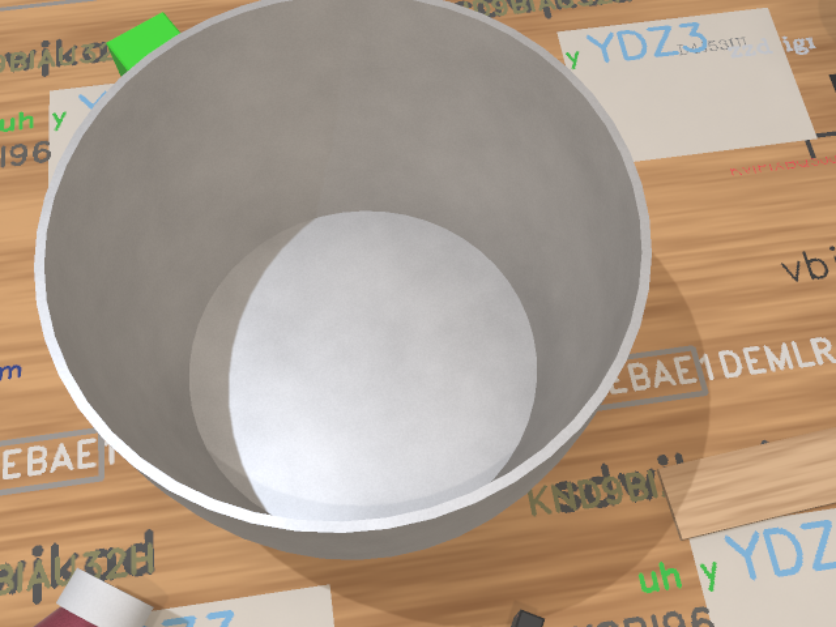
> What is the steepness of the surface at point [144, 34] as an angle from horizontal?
~0°
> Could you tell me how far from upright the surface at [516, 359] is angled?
~90°
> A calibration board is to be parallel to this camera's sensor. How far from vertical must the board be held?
~66°
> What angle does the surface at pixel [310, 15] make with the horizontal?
~90°
